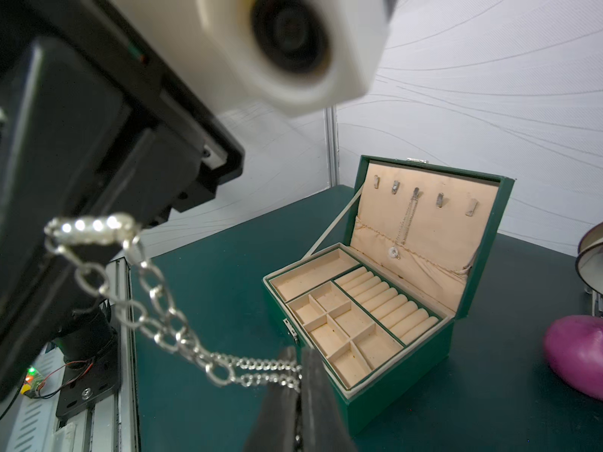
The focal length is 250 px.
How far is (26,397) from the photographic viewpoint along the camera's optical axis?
34.1 centimetres

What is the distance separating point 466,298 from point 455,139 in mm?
418

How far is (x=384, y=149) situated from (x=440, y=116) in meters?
0.17

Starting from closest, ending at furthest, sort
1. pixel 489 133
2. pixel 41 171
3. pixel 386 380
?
pixel 41 171
pixel 386 380
pixel 489 133

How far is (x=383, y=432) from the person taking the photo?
0.933ft

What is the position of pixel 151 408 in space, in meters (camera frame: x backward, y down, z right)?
(-0.323, 0.220, -0.194)

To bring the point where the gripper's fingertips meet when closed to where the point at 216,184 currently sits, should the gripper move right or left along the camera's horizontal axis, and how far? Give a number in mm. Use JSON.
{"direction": "left", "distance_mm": 42}

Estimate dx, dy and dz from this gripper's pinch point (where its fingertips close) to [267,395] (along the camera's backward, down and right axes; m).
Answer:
(0.021, -0.002, -0.007)

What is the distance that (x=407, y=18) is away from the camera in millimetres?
617

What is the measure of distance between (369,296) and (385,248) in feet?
0.29

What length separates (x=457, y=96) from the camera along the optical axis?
58.3cm

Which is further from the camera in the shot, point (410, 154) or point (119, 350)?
point (410, 154)

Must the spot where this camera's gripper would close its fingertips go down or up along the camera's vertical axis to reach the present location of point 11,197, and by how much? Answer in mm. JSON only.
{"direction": "up", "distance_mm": 55}

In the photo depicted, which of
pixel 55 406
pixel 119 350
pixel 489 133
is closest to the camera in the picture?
pixel 55 406

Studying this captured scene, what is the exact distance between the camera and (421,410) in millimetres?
300

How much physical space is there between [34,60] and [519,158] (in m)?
0.70

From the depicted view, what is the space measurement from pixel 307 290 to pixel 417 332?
0.513ft

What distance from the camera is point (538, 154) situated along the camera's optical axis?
0.51 m

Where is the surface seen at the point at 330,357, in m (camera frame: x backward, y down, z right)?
(-0.303, 0.144, 0.033)

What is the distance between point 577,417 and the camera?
28.3cm

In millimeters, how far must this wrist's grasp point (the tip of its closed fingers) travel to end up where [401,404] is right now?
284

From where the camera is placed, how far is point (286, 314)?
1.163 feet

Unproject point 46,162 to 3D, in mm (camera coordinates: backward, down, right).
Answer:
(-63, -15, -66)

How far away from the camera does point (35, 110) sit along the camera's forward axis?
60 mm

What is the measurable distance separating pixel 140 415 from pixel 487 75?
80.4 centimetres

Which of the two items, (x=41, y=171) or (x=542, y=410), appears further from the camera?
(x=542, y=410)

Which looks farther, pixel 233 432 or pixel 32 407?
pixel 32 407
